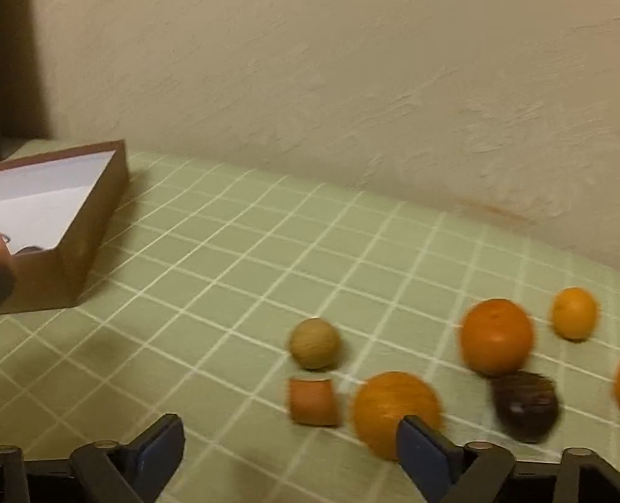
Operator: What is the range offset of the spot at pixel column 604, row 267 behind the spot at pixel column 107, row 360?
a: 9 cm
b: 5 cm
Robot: a: 9 cm
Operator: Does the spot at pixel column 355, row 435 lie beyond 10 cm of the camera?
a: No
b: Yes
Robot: b: Yes
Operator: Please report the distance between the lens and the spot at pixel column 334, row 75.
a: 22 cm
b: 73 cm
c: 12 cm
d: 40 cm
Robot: d: 40 cm
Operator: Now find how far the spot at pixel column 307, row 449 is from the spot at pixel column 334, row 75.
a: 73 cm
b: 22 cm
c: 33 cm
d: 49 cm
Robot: c: 33 cm
